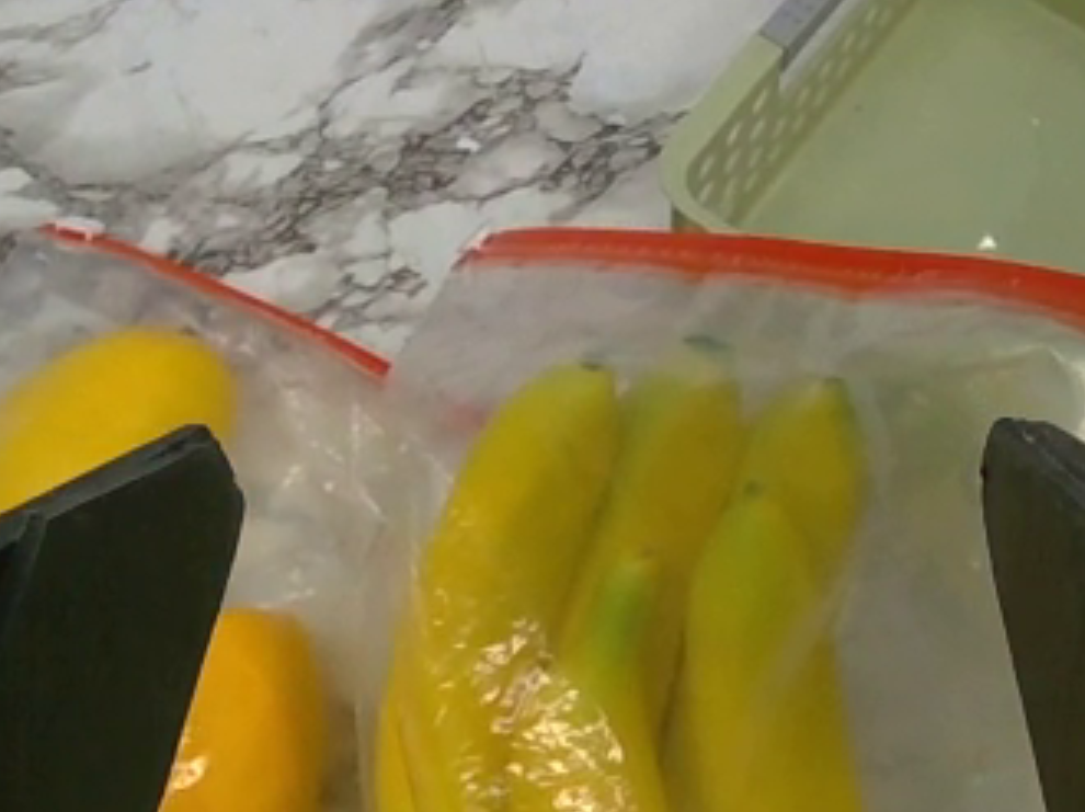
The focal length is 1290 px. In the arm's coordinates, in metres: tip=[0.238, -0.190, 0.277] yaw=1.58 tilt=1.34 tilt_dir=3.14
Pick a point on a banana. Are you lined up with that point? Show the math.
Banana: at (757, 757)
Where the gripper would land if lowered straight down: (601, 681)
Error right in the picture ≈ 0.035 m
Error up in the picture ≈ -0.015 m
Picture right, in the arm's axes = (cos(yaw), sin(yaw)) = (cos(1.58), sin(1.58)) = (-0.009, 1.000)
Picture up, in the arm's axes = (-sin(yaw), cos(yaw)) = (-1.000, -0.009)
Move = error right × picture right + error up × picture up = 0.035 × (-0.009, 1.000) + (-0.015) × (-1.000, -0.009) = (0.015, 0.035) m
New position = tip + move = (0.238, -0.190) + (0.015, 0.035) = (0.253, -0.155) m
Distance to move = √(0.015² + 0.035²) = 0.038 m
Lined up (within 0.02 m)? 0.038 ≥ 0.02, so no
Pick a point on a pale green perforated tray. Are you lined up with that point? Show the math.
Pale green perforated tray: at (1057, 57)
Where the gripper would land if lowered straight down: (601, 681)
Error right in the picture ≈ 0.172 m
Error up in the picture ≈ 0.250 m
Picture right, in the arm's axes = (cos(yaw), sin(yaw)) = (cos(1.58), sin(1.58)) = (-0.009, 1.000)
Picture up, in the arm's axes = (-sin(yaw), cos(yaw)) = (-1.000, -0.009)
Move = error right × picture right + error up × picture up = 0.172 × (-0.009, 1.000) + 0.250 × (-1.000, -0.009) = (-0.252, 0.170) m
New position = tip + move = (0.238, -0.190) + (-0.252, 0.170) = (-0.014, -0.020) m
Distance to move = √((-0.252)² + 0.170²) = 0.304 m
Lined up (within 0.02 m)? 0.304 ≥ 0.02, so no
